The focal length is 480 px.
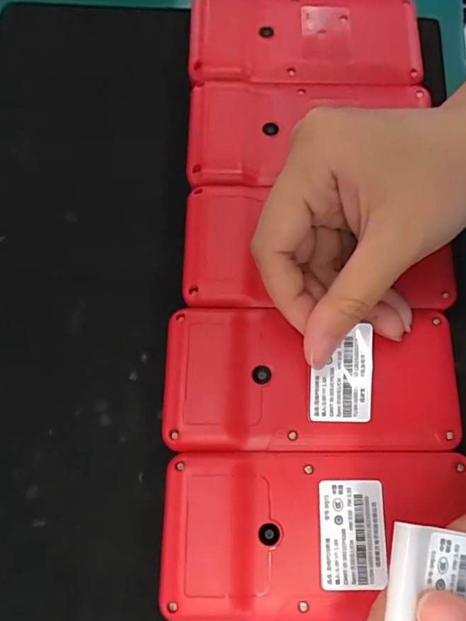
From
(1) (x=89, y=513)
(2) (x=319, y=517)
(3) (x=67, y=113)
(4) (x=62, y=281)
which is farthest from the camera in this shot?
(3) (x=67, y=113)

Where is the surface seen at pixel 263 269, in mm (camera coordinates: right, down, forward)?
(12, -13, 180)

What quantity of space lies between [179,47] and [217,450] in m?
0.235

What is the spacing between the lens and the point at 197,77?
10.61 inches

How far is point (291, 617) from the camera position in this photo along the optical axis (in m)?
0.155

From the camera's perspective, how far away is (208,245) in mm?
225

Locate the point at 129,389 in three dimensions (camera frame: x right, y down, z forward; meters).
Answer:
(-0.045, 0.037, 0.215)

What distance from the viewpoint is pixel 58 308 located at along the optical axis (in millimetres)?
235

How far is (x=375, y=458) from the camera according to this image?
7.05 inches

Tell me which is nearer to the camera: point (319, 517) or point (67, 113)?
point (319, 517)

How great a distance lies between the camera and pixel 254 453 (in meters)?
0.183

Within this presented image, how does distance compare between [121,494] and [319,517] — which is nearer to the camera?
[319,517]

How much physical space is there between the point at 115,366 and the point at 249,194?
10.1 centimetres

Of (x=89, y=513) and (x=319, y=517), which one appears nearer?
(x=319, y=517)

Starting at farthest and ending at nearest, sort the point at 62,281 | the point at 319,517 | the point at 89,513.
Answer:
the point at 62,281
the point at 89,513
the point at 319,517

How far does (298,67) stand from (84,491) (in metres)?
0.235

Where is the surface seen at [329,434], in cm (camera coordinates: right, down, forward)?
(4.0, 5.1, 18.5)

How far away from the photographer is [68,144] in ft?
0.915

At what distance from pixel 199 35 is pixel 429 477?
252 millimetres

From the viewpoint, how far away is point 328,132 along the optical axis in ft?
0.546

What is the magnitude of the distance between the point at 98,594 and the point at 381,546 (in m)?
0.112

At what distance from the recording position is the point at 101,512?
19.0 centimetres

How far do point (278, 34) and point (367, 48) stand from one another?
0.048 metres
